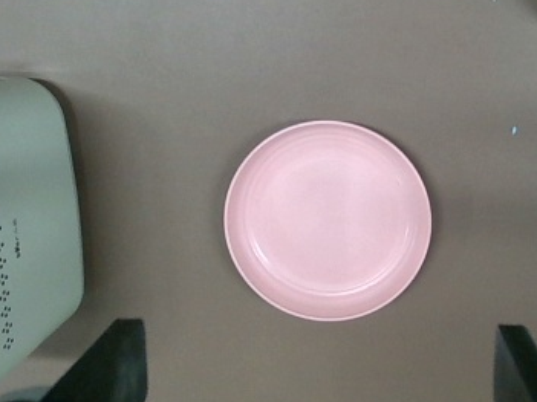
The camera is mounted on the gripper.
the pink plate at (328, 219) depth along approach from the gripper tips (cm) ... 41.8
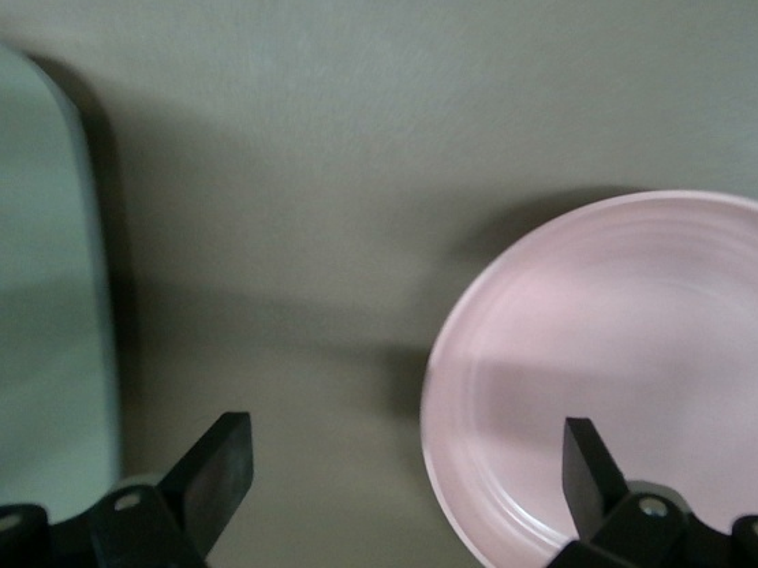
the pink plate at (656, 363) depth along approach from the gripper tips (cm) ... 7.3
